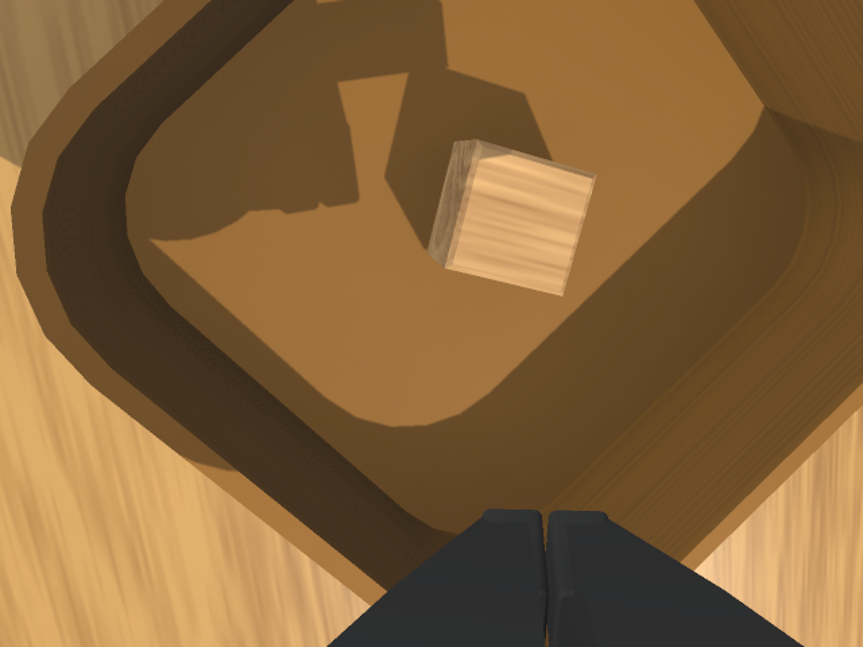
(1) Depth reading at the bin at (455,396)?
A. 35.4 centimeters B. 19.3 centimeters
Solution: B
(2) In the approach direction, what's the distance between the fingertips and point (277,644)?
A. 11.7 centimeters B. 5.3 centimeters C. 1.1 centimeters D. 2.4 centimeters
Solution: B
(3) What forward advance puts the fingertips level with the cube at (510,216)?
A. 3.5 centimeters B. 6.4 centimeters C. 2.0 centimeters
Solution: B
(4) how much further forward from the jaw tips to point (275,519)
Solution: 1.7 centimeters.
(5) does the gripper need to shift left to line up with point (277,644)
A. No B. Yes
Solution: B
(6) Compute the x-y correction (end-effector frame, no approach) needed to point the gripper at the cube at (510,216).
A. left 0.4 centimeters, down 3.4 centimeters B. left 0.4 centimeters, up 3.4 centimeters
Solution: B
(7) Check whether the end effector's approach axis comes within 5 centimeters of the bin at (455,396).
A. No B. Yes
Solution: B
